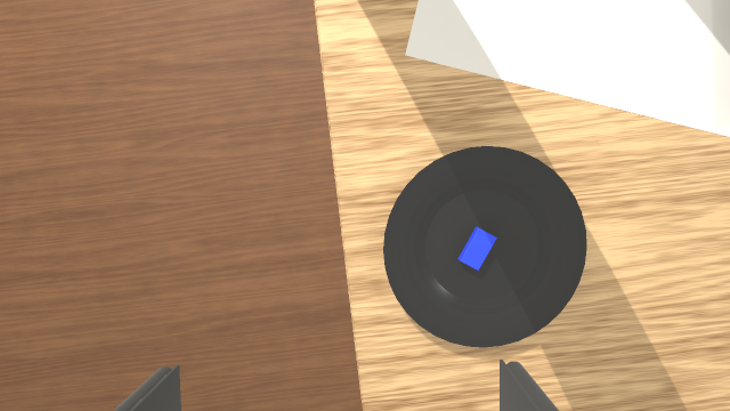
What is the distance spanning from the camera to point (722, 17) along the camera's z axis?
0.439 m

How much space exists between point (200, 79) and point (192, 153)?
19.7 centimetres

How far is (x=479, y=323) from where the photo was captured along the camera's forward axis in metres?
0.455

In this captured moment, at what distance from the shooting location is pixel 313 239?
4.136 ft

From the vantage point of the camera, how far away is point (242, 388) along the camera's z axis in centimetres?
130.0

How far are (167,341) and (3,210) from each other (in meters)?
0.562

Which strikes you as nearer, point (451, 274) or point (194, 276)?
point (451, 274)

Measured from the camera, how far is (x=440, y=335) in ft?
1.480

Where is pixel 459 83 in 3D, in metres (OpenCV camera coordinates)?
(0.091, -0.117, 0.443)

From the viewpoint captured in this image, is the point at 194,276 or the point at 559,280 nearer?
the point at 559,280

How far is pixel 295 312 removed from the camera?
1.280 m

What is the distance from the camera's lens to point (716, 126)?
0.449 metres

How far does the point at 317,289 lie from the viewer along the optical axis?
1.274 metres

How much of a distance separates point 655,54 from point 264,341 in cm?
114.4

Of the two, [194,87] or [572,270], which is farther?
[194,87]

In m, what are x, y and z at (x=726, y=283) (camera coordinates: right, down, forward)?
(0.365, 0.079, 0.465)

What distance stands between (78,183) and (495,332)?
1.210m
